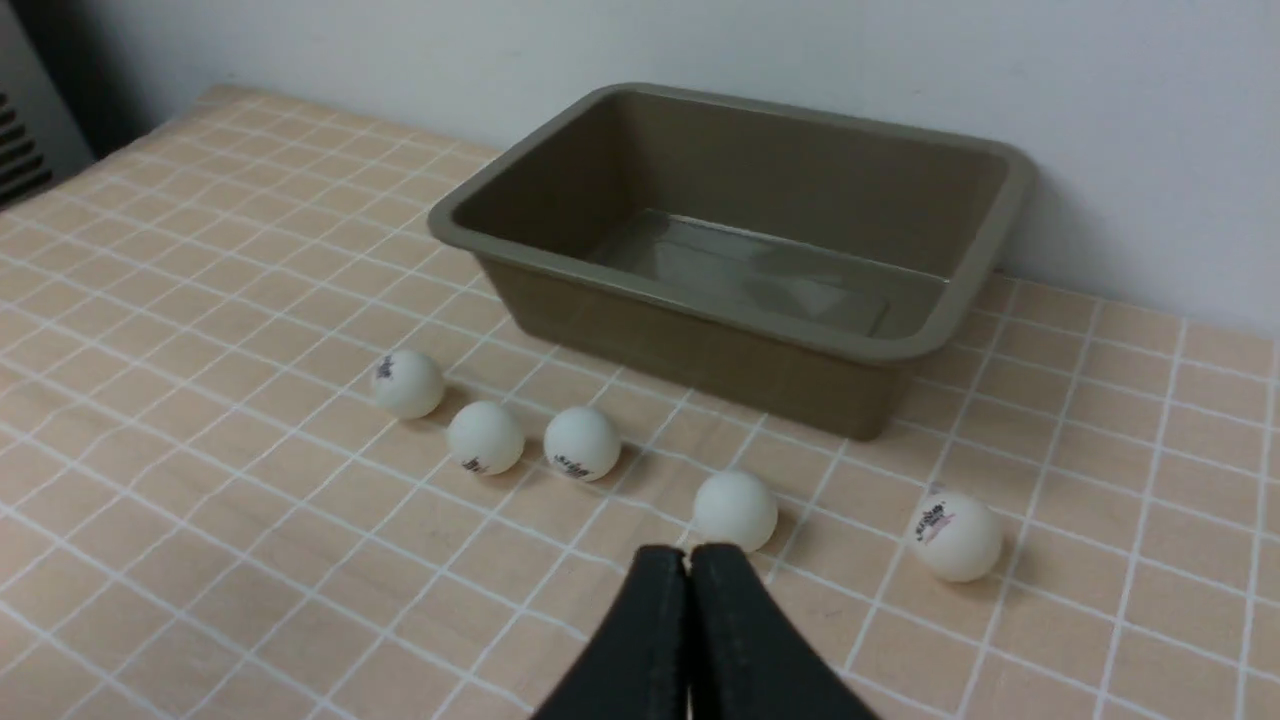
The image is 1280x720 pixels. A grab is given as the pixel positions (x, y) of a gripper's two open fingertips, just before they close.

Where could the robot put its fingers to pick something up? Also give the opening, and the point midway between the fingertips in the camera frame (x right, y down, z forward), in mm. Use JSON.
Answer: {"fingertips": [[452, 487], [529, 428]], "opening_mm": 56, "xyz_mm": [-91, 44, 494]}

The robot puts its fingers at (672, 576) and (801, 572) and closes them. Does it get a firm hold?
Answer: No

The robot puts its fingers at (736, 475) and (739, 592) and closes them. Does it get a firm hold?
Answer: No

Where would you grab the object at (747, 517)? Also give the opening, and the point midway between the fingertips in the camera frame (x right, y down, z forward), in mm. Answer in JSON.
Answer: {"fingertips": [[674, 531], [796, 529]], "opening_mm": 60, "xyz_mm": [37, 75, 442]}

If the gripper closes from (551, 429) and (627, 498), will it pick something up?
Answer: Yes

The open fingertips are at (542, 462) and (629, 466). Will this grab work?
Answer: Yes

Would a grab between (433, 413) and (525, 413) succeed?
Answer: No

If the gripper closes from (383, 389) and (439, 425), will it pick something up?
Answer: Yes

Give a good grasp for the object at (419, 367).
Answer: [[369, 402], [460, 401]]

